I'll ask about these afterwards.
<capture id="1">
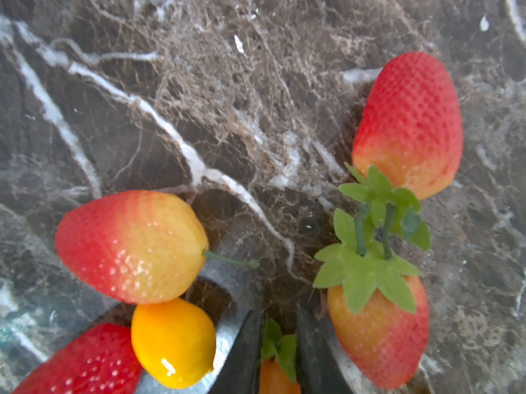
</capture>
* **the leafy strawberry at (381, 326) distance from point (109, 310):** 11.8 centimetres.
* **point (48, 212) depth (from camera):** 10.7 centimetres.
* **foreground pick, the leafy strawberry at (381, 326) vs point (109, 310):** The leafy strawberry at (381, 326).
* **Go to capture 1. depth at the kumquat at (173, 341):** 8.9 centimetres.
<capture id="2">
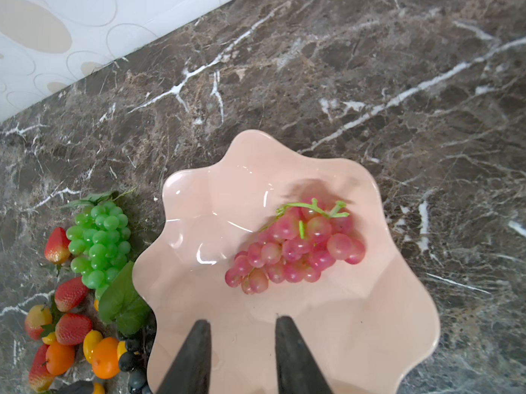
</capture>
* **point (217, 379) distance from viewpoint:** 24.2 centimetres.
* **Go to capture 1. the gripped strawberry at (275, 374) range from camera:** 8.3 centimetres.
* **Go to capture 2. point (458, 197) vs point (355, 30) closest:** Point (458, 197).
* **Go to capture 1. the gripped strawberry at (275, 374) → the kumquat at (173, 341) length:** 4.1 centimetres.
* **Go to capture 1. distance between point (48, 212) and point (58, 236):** 2.4 centimetres.
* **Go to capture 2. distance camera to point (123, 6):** 34.5 centimetres.
